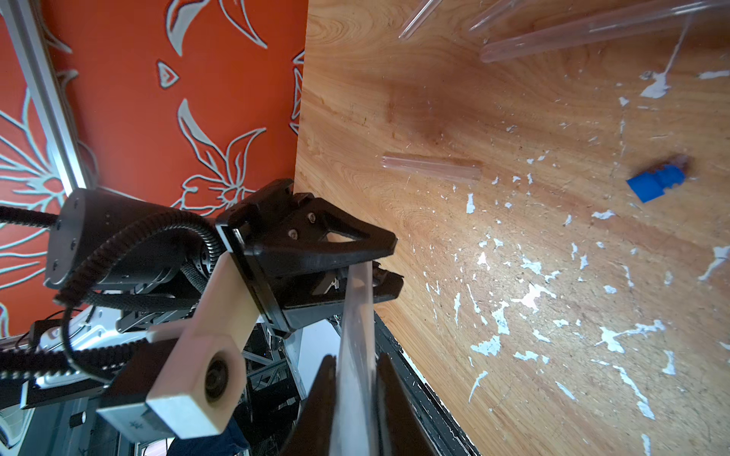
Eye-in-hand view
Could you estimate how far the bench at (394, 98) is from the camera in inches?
approx. 13.5 inches

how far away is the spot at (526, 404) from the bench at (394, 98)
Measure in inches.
approx. 13.7 inches

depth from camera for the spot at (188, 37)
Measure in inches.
approx. 19.1 inches

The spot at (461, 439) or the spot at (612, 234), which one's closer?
the spot at (612, 234)

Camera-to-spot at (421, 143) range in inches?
approx. 12.2 inches

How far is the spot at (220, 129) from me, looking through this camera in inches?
approx. 22.9 inches

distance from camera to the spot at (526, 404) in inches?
approx. 9.4 inches

